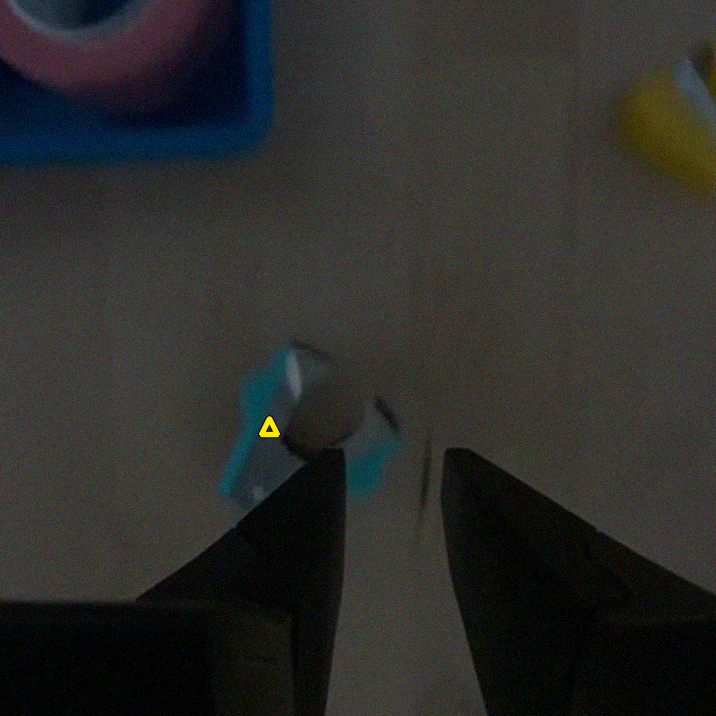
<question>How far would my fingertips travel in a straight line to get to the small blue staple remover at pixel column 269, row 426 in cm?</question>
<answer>9.5</answer>
